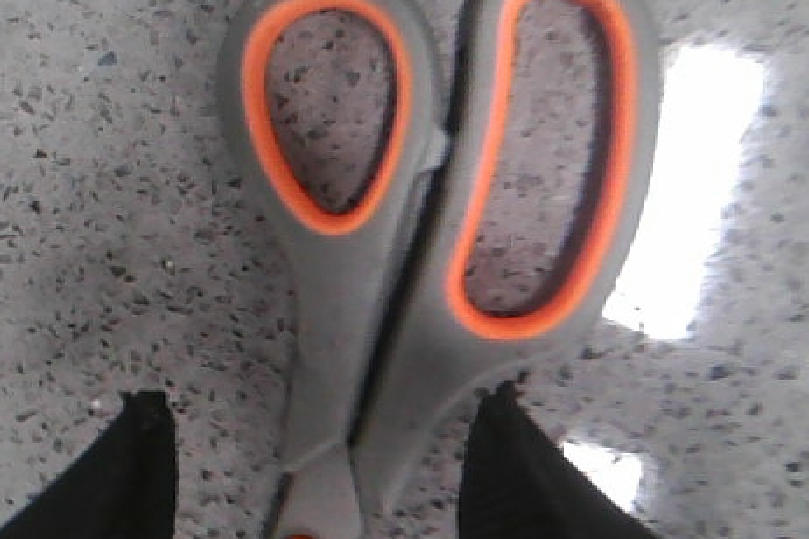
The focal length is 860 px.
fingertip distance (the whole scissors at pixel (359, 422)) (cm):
4.5
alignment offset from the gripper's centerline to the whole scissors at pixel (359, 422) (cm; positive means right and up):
[0.8, -2.1]
